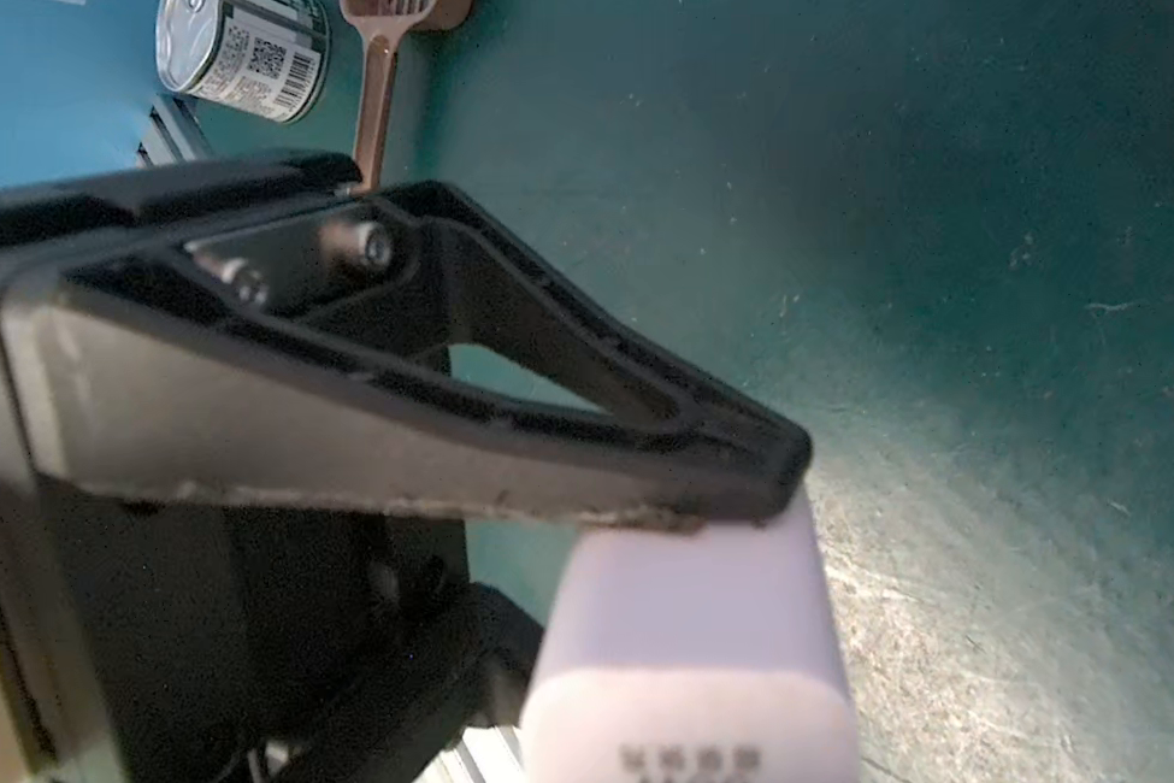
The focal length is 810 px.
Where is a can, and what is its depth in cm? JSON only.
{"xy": [243, 34], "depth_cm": 44.0}
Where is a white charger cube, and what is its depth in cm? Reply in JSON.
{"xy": [685, 717], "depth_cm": 7.1}
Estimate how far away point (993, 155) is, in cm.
25.0
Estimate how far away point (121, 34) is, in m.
0.572
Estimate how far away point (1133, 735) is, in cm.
22.1
